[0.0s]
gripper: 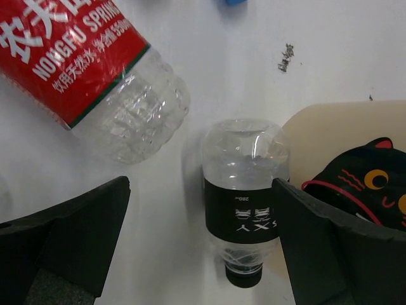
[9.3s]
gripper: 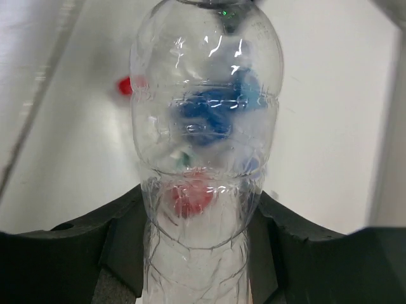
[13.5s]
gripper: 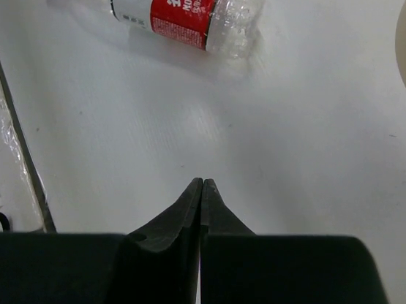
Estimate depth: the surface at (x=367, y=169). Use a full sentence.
In this image, the depth of the surface at (x=367, y=169) is roughly 27.3 centimetres.
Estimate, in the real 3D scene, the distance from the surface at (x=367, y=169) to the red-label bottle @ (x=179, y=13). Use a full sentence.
As the crow flies, the surface at (x=367, y=169) to the red-label bottle @ (x=179, y=13) is 22.7 centimetres.
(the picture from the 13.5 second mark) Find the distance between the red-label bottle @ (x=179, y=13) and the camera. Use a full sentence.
The z-distance from the camera to the red-label bottle @ (x=179, y=13) is 23.9 centimetres.
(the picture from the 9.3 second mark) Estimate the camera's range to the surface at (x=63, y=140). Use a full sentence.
The image puts the surface at (x=63, y=140) at a depth of 30.1 centimetres.
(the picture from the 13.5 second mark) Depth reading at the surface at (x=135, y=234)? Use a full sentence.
In camera coordinates, the surface at (x=135, y=234) has a depth of 7.7 centimetres.
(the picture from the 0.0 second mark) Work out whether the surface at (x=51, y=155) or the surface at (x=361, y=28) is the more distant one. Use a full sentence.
Of the pair the surface at (x=51, y=155) and the surface at (x=361, y=28), the one farther out is the surface at (x=361, y=28).
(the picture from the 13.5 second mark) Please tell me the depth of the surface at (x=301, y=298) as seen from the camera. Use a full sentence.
The estimated depth of the surface at (x=301, y=298) from the camera is 2.9 centimetres.
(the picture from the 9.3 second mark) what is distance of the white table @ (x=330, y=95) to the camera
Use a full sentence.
Judging by eye, the white table @ (x=330, y=95) is 54.2 centimetres from the camera.
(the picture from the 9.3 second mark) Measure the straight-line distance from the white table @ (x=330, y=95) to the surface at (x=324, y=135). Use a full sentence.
The segment joining the white table @ (x=330, y=95) and the surface at (x=324, y=135) has a length of 9.5 centimetres.
